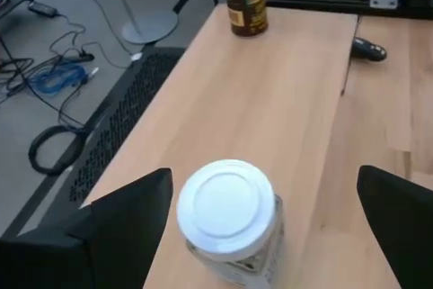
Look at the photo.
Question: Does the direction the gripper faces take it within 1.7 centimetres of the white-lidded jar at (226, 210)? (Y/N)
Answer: N

